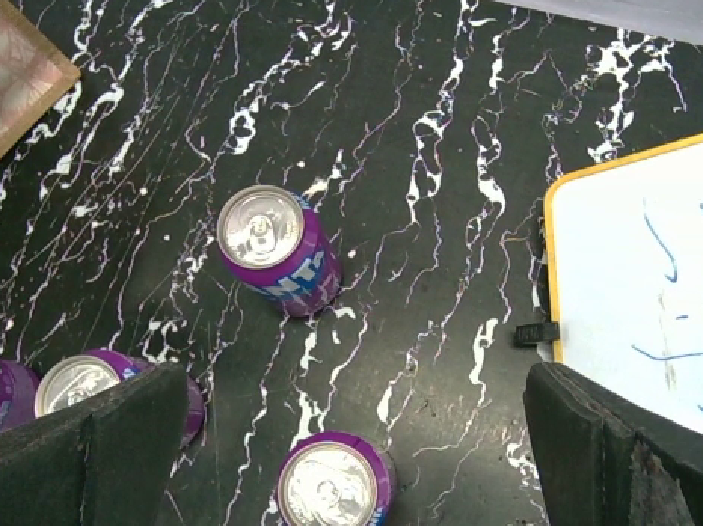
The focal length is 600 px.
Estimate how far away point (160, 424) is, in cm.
12.8
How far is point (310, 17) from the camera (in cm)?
52.8
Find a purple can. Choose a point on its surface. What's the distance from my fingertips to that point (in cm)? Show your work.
Where the fingertips would meet: at (356, 372), depth ~ 14.9 cm
Purple can: at (275, 246), depth ~ 35.7 cm
Ahead = object depth - fingertip depth = 35.7 - 14.9 = 20.8 cm
Right of the fingertips ~ -6.0 cm
Down from the fingertips ~ -5.2 cm
Total distance = sqrt(ahead**2 + right**2 + down**2) = sqrt(20.8**2 + (-6.0)**2 + (-5.2)**2) = 22.3 cm
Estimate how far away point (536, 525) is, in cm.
41.4
